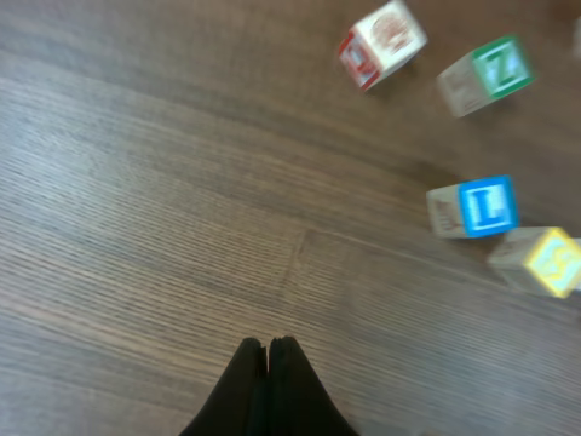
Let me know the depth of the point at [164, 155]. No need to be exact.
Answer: 21 centimetres
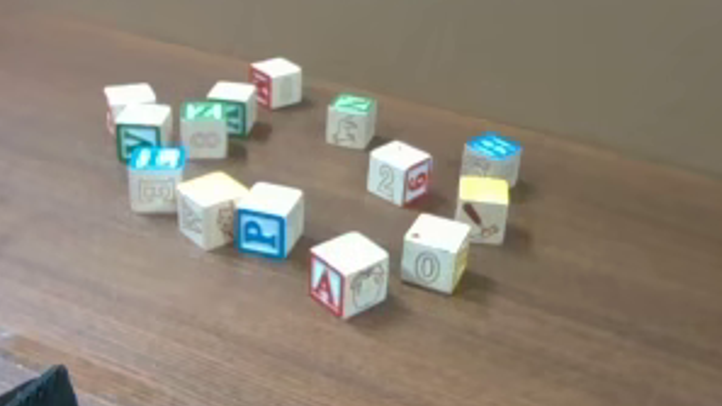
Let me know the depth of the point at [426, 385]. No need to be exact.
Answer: 38 centimetres
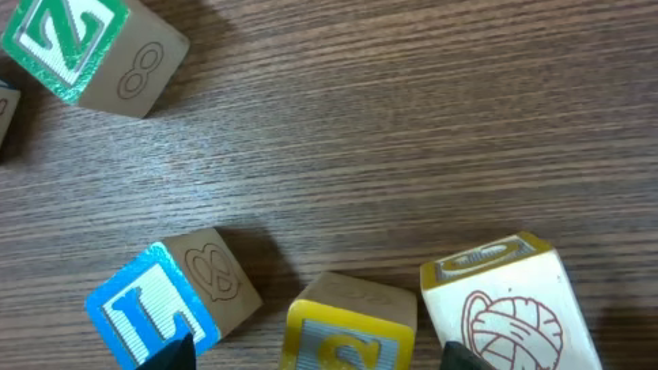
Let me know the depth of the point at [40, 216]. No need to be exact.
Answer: 15 centimetres
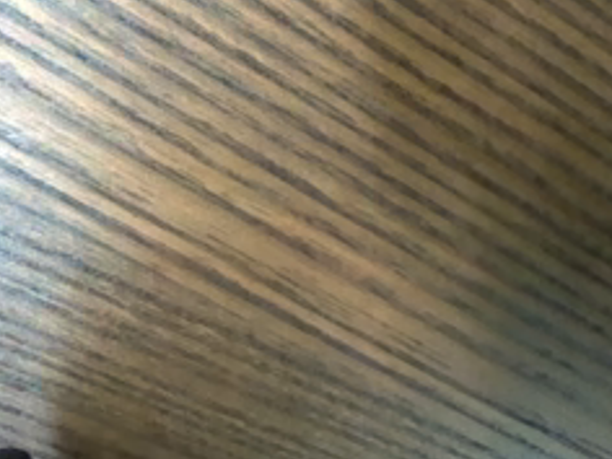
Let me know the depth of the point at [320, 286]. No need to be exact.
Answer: 10 centimetres
